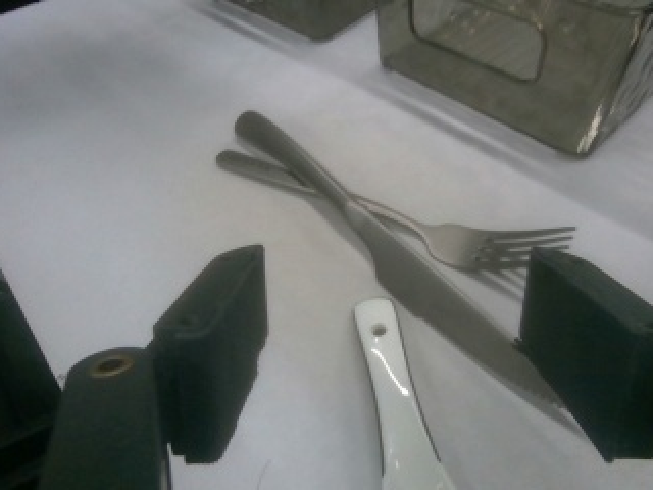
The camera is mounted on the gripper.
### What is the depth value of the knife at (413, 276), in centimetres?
19.4 centimeters

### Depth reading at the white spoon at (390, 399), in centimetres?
15.4 centimeters

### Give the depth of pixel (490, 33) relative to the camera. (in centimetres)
21.6 centimeters

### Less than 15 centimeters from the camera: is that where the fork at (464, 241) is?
no

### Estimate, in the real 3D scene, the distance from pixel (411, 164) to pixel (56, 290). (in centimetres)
19.0 centimeters

